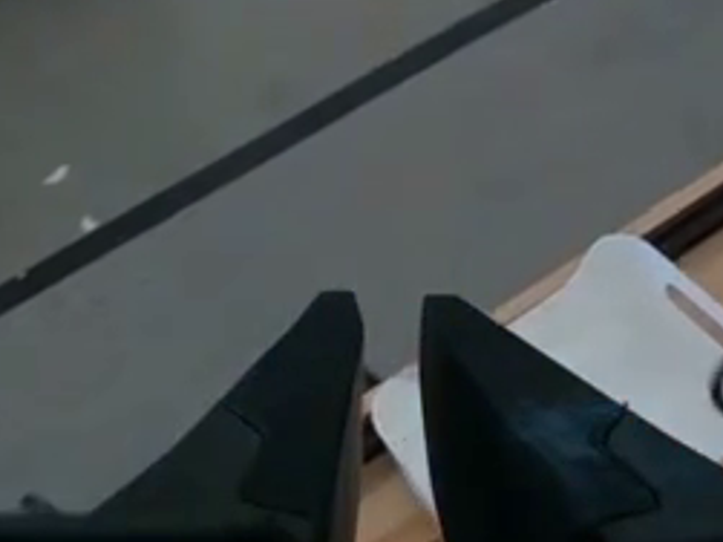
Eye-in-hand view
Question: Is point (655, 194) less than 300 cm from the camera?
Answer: yes

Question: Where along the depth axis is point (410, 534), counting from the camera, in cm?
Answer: Point (410, 534) has a depth from the camera of 57.0 cm.

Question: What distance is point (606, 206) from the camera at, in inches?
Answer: Seen from the camera, point (606, 206) lies at a depth of 67.8 in.

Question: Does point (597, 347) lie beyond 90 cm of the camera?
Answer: no

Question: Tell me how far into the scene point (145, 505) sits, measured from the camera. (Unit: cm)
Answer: Point (145, 505) has a depth from the camera of 6.2 cm.

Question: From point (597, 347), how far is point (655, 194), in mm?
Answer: distance from point (597, 347) to point (655, 194) is roughly 1234 mm

